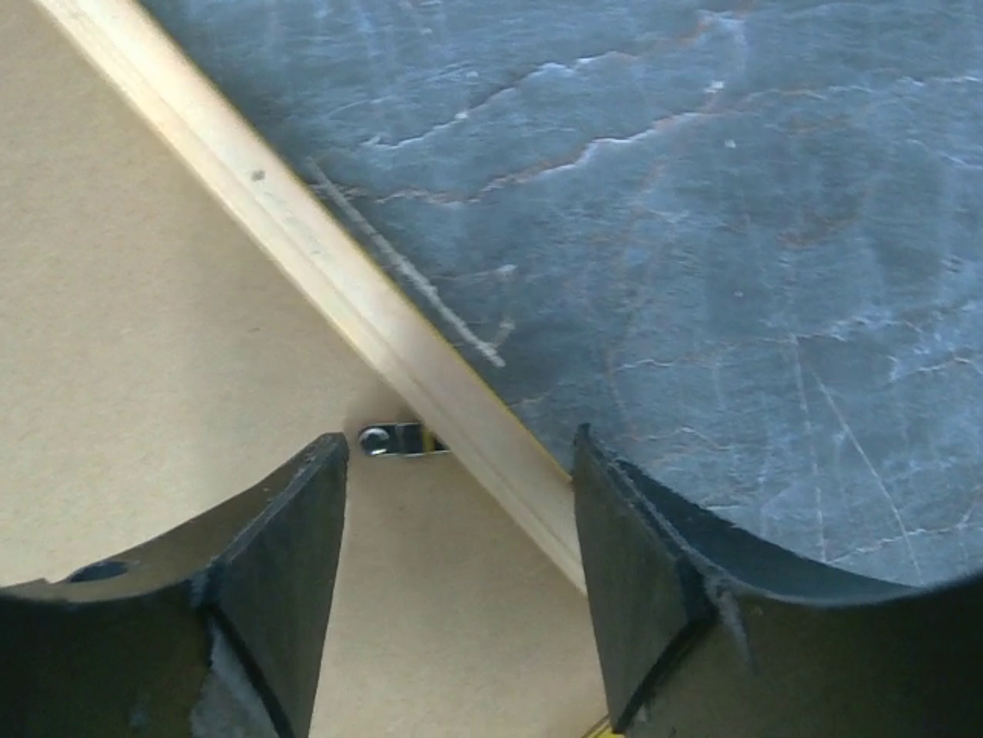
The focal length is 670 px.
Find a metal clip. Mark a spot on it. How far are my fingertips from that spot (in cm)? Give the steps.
Where the fingertips would meet: pixel (458, 446), depth ≈ 15.0 cm
Metal clip: pixel (393, 438), depth ≈ 16.4 cm
Ahead = object depth − fingertip depth = 16.4 − 15.0 = 1.4 cm
Right of the fingertips ≈ -1.6 cm
Down from the fingertips ≈ 0.0 cm
Total distance = √(ahead² + right² + down²) = √(1.4² + (-1.6)² + 0.0²) = 2.1 cm
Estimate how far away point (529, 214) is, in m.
0.165
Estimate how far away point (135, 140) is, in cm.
16.0
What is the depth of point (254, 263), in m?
0.163
